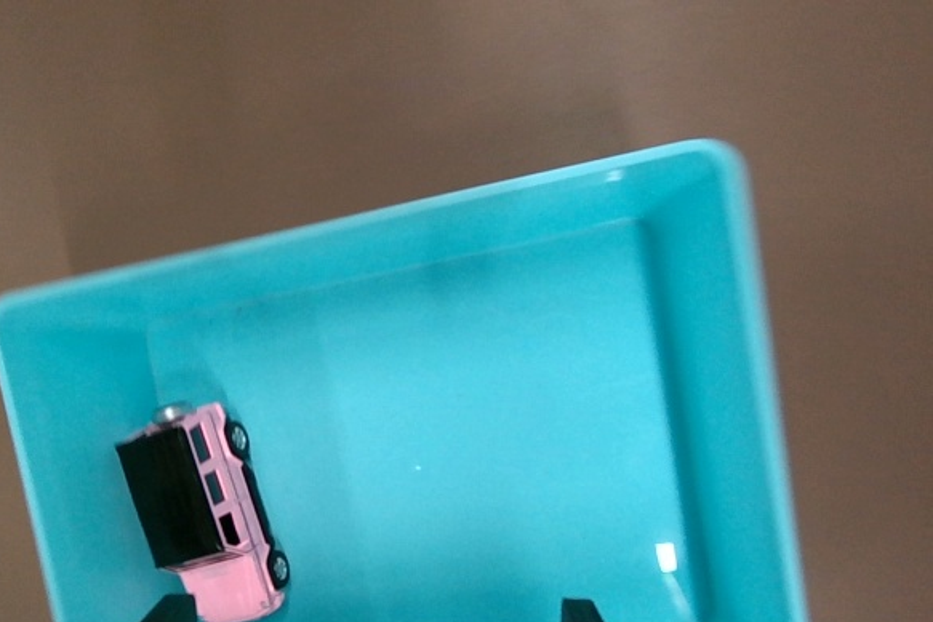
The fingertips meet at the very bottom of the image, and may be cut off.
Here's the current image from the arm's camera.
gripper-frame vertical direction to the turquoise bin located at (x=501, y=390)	up
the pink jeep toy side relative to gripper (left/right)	left
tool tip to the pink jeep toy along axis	16.8cm
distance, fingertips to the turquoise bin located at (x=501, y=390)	19.4cm
